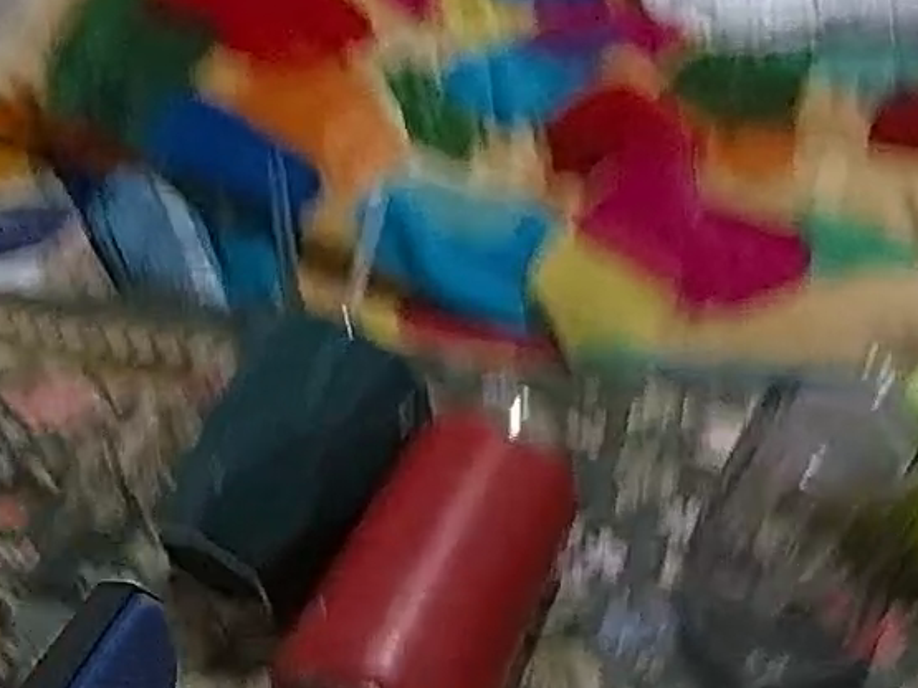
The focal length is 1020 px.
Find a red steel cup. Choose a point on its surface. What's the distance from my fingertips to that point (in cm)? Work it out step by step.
Where the fingertips would meet: pixel (587, 573), depth ≈ 13.1 cm
Red steel cup: pixel (399, 664), depth ≈ 25.1 cm
Forward = object depth − fingertip depth = 25.1 − 13.1 = 12.0 cm
Right of the fingertips ≈ -4.9 cm
Down from the fingertips ≈ 5.8 cm
Total distance = √(forward² + right² + down²) = √(12.0² + (-4.9)² + 5.8²) = 14.2 cm
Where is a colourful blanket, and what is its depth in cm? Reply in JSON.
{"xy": [407, 66], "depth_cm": 78.4}
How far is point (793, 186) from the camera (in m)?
0.734
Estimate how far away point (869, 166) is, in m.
0.753
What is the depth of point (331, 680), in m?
0.244
